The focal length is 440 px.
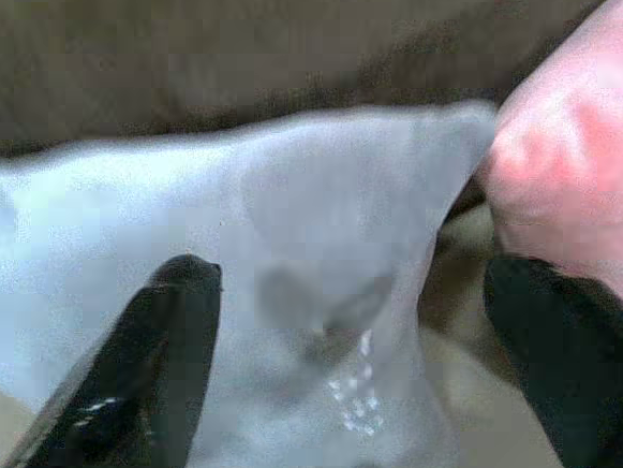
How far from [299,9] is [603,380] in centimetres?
15.3

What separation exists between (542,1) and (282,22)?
117 millimetres

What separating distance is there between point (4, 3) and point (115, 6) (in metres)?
0.04

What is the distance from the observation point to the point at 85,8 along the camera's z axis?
0.546ft

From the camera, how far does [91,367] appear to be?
0.206 ft

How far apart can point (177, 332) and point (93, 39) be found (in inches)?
5.75

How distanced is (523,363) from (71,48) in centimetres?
18.8

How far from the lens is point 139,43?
168 millimetres

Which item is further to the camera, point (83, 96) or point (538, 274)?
point (83, 96)

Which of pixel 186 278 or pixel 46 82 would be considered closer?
pixel 186 278

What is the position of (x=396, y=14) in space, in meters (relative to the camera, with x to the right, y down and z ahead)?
(0.033, -0.086, 0.170)

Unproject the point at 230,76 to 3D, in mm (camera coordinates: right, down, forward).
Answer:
(-32, -62, 172)

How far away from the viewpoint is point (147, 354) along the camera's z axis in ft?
0.21

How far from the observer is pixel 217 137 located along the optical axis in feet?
0.61

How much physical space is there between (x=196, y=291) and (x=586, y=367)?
0.230 feet

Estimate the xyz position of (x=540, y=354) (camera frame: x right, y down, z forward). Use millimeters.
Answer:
(45, 24, 83)

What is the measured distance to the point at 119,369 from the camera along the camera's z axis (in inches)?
2.44

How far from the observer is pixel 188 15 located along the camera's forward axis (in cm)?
16.4

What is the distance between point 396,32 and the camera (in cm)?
17.4

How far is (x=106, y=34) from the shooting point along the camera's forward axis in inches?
6.60

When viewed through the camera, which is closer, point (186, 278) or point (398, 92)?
point (186, 278)
